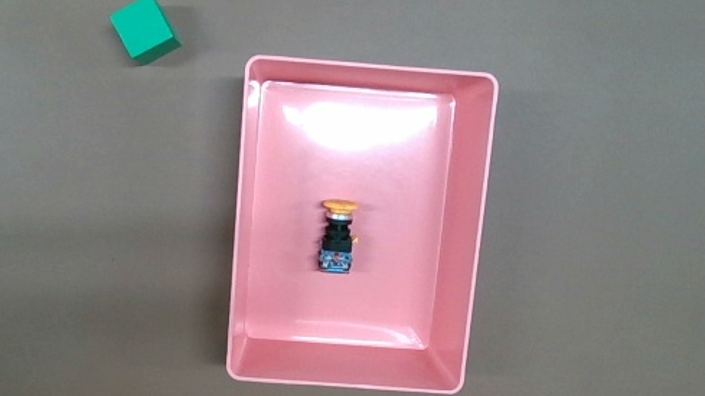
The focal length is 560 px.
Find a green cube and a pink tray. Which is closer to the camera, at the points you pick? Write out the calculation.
Green cube: pixel (143, 26), depth: about 57.1 cm
Pink tray: pixel (392, 138), depth: about 63.1 cm
Comparison: 57.1 < 63.1
Closer: green cube
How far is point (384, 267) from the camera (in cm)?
65.0
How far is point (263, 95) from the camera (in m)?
0.624
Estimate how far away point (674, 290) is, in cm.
65.4
